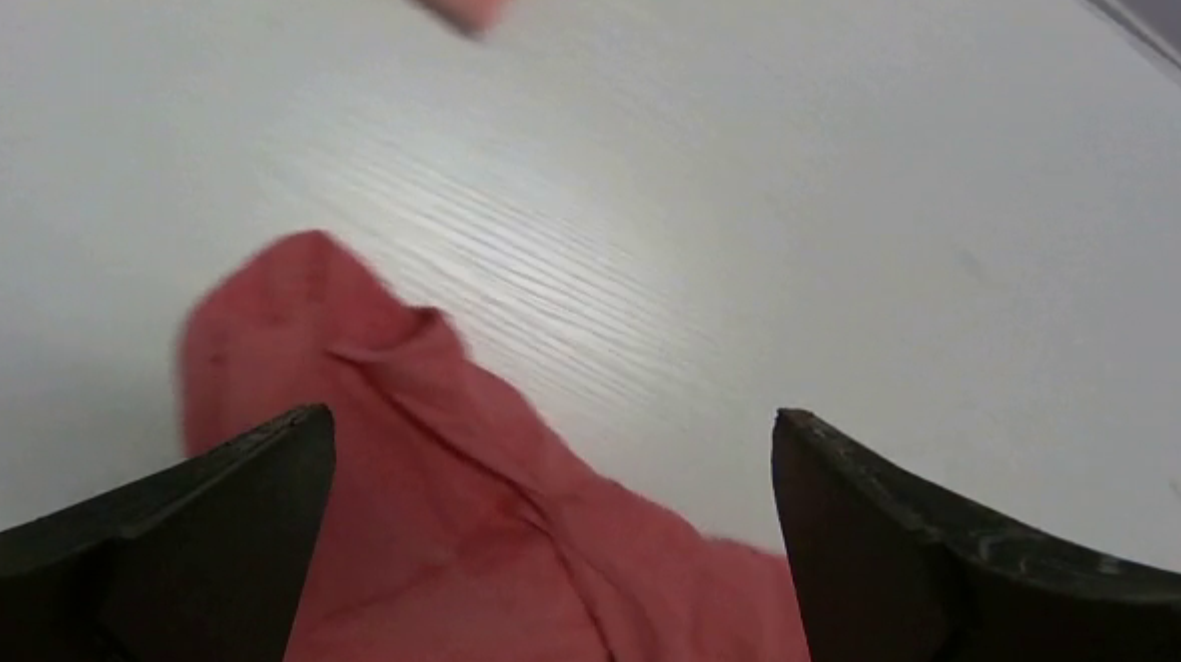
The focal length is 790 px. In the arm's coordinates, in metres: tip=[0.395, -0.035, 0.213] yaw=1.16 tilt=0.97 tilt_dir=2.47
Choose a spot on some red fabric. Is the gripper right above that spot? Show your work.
Red fabric: at (523, 639)
Where the gripper would land: (409, 395)
Offset right in the picture ≈ 0.049 m
Offset up in the picture ≈ -0.108 m
Picture right, in the arm's axes = (cos(yaw), sin(yaw)) = (cos(1.16), sin(1.16)) = (0.399, 0.917)
Picture up, in the arm's axes = (-sin(yaw), cos(yaw)) = (-0.917, 0.399)
Move = offset right × picture right + offset up × picture up = 0.049 × (0.399, 0.917) + (-0.108) × (-0.917, 0.399) = (0.119, 0.002) m
Goal = tip + move = (0.395, -0.035) + (0.119, 0.002) = (0.514, -0.033) m
Length of the move = √(0.119² + 0.002²) = 0.119 m
Lined up (within 0.02 m)? 0.119 ≥ 0.02, so no
